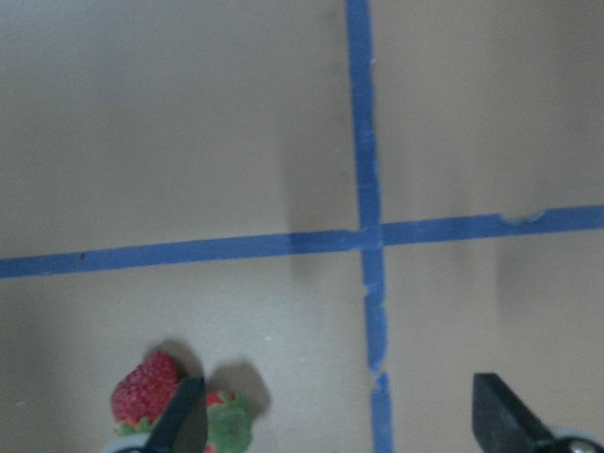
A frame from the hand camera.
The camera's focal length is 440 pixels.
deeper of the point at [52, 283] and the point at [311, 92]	The point at [52, 283]
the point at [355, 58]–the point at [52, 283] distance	17.9 centimeters
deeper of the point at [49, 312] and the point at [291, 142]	The point at [49, 312]
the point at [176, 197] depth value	20.0 centimeters
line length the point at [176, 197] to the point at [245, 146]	4.0 centimeters
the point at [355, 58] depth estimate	18.0 centimeters
